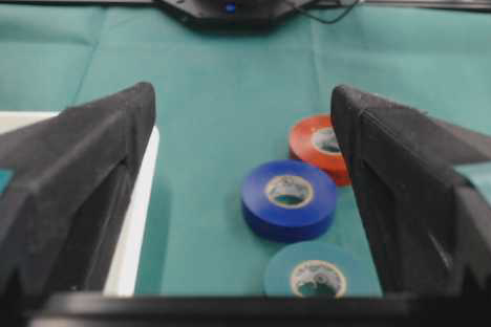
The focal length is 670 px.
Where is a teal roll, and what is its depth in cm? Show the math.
Position in the image: (308, 268)
Edges: (267, 269), (367, 269)
Span in pixels = 367 − 267 = 100 px
True span ≈ 6.9 cm
Distance from the camera = focal length × true span / span in pixels = 670 × 6.9 / 100 = 46.2 cm
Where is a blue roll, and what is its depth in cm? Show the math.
Position in the image: (290, 196)
Edges: (241, 201), (336, 201)
Span in pixels = 336 − 241 = 95 px
True span ≈ 7.2 cm
Distance from the camera = focal length × true span / span in pixels = 670 × 7.2 / 95 = 50.8 cm
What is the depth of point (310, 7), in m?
0.815
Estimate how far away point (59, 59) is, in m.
0.715
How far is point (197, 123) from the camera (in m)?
0.621
